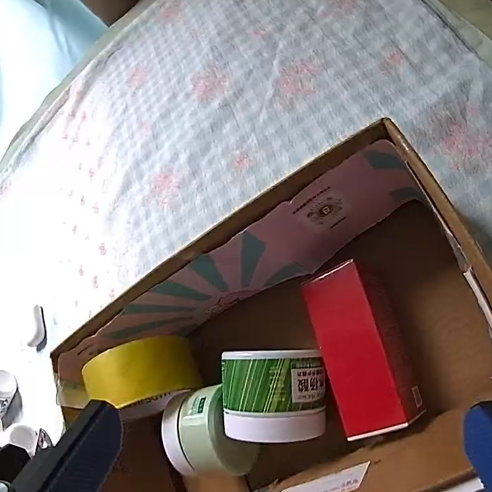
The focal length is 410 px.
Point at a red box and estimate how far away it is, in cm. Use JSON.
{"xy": [349, 310], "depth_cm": 24.0}
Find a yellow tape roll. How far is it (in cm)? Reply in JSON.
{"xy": [137, 370], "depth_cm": 26.8}
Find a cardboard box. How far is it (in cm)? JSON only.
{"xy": [316, 486], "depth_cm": 22.0}
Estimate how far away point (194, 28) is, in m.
0.427
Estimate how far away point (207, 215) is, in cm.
36.1
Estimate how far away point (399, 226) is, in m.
0.269
